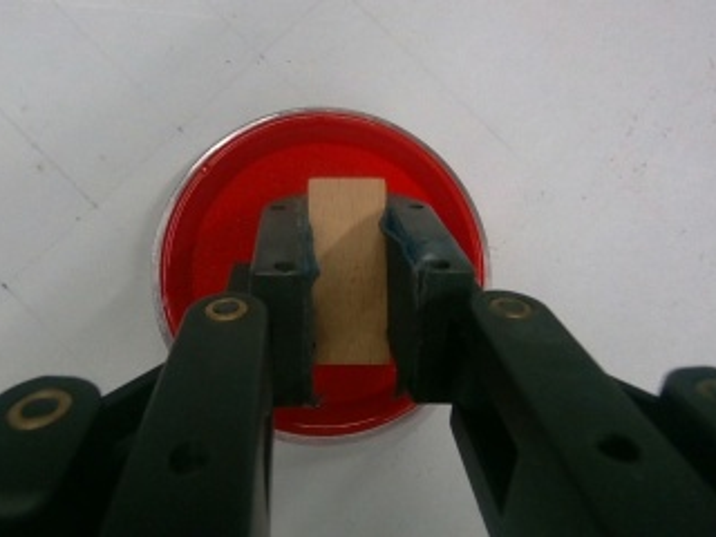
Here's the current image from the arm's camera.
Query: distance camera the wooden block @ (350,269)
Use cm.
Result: 10.0 centimeters
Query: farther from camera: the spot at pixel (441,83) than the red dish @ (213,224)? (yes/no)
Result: yes
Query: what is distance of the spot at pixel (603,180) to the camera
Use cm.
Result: 14.1 centimeters
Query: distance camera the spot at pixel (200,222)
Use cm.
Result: 11.1 centimeters
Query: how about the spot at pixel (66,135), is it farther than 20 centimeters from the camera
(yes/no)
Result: no
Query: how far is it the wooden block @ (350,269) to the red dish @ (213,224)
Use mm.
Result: 36 millimeters
